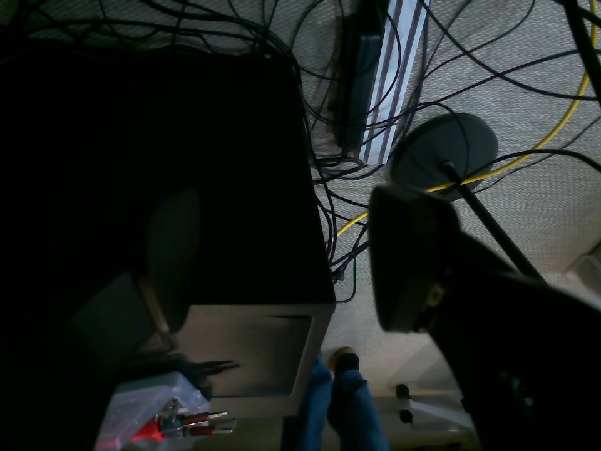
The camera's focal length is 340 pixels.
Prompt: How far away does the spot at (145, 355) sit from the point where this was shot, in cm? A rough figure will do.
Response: 26 cm.

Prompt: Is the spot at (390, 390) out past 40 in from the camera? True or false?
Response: True.

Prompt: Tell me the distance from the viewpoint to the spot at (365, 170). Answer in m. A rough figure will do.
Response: 0.74 m.

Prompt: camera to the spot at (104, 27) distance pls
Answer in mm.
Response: 537 mm.

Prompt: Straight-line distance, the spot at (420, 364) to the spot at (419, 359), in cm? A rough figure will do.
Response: 5 cm.

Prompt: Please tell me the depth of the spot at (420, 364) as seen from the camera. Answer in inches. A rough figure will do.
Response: 58 in.

